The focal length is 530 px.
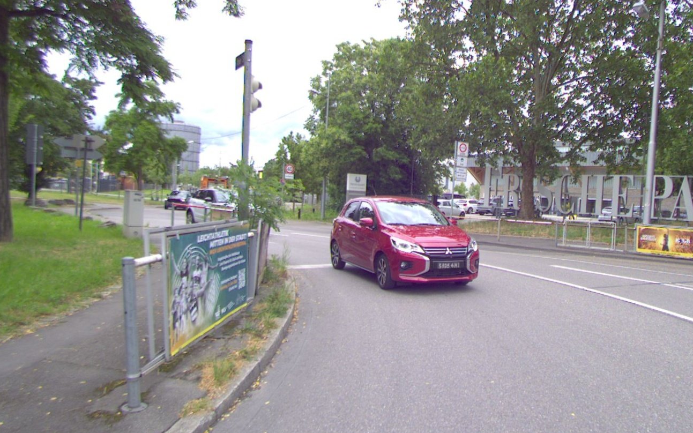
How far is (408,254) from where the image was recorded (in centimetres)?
817

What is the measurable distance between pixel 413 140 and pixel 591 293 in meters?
19.3

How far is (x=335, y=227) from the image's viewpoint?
1103 centimetres

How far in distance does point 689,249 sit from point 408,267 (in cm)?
1227

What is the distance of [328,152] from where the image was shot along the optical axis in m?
36.4

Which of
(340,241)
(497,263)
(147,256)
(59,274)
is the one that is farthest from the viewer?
(497,263)

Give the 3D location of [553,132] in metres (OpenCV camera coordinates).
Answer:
(11.83, -4.64, 29.31)

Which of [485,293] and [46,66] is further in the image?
[46,66]

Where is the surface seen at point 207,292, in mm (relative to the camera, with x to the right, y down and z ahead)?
(-1214, 643, 4852)

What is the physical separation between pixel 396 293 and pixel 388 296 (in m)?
0.26

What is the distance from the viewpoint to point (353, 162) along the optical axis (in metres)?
39.8

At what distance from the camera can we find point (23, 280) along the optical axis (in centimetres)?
677

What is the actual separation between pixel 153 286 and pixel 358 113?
3234 centimetres

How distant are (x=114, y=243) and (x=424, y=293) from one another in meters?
6.44

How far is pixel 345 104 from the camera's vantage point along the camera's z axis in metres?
35.8

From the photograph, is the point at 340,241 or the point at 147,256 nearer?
the point at 147,256

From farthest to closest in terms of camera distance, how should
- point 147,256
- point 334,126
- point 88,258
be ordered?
1. point 334,126
2. point 88,258
3. point 147,256

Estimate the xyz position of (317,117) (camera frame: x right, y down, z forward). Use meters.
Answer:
(-2.17, -7.33, 41.38)

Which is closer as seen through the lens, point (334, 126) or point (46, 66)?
point (46, 66)

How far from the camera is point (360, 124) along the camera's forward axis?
3673cm

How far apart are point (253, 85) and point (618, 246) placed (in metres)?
15.6

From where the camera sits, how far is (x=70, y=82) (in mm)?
40789

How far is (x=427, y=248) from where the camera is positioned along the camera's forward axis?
8.11 metres
